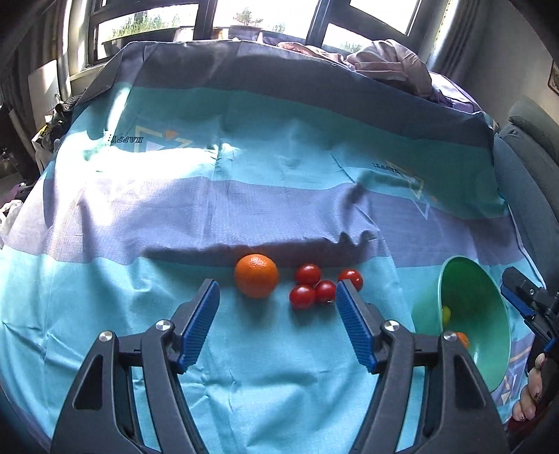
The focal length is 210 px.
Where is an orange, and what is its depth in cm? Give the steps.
Location: (257, 276)
Endpoints: (234, 276), (278, 276)
Apparent size = 278 - 234 = 44 px
True size ≈ 4.3 cm
Distance = focal length · true size / apparent size = 210 · 4.3 / 44 = 20.5 cm
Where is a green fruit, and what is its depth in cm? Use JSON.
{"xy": [445, 308], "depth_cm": 21.5}
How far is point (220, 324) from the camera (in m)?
0.193
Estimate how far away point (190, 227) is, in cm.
24.1
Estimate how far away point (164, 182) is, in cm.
29.0
